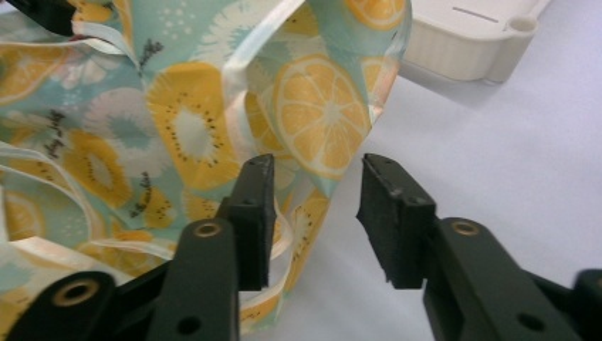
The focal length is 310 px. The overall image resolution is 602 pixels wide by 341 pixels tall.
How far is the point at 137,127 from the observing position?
155 millimetres

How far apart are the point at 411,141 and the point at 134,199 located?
0.164 m

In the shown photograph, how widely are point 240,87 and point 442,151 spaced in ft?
0.444

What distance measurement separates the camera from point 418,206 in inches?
3.02

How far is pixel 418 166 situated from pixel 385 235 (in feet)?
0.348

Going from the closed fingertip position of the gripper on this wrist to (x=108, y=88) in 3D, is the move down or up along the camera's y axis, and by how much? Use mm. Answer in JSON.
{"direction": "up", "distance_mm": 49}

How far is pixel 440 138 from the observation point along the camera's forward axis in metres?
0.188

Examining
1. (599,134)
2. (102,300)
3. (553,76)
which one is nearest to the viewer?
(102,300)

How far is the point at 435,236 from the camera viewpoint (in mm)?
75

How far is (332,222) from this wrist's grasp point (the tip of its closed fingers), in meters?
0.065

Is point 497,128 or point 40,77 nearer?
point 40,77

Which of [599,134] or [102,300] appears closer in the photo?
[102,300]

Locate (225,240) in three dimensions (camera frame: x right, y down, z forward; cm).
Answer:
(-1.6, 1.5, 6.6)

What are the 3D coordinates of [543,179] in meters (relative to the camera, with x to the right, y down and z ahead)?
(0.131, 0.005, 0.164)

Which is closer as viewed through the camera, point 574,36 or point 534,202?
point 534,202

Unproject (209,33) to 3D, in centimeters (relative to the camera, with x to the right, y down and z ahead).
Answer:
(-3.0, -4.6, 10.2)

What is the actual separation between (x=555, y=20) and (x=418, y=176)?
0.168m

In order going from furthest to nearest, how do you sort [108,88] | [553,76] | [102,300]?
[553,76] > [108,88] > [102,300]

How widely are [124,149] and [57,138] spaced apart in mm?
37

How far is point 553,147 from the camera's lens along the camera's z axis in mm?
173

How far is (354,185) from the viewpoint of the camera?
7.15 inches

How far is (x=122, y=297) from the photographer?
0.203ft

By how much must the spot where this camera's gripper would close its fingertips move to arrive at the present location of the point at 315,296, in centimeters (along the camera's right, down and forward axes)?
(-0.1, 5.5, 4.3)

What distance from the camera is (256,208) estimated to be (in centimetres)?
7.4

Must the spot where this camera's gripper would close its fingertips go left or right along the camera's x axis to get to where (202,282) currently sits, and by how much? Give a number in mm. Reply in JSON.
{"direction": "left", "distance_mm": 27}

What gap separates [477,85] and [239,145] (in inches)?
6.96

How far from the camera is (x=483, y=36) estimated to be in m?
0.175
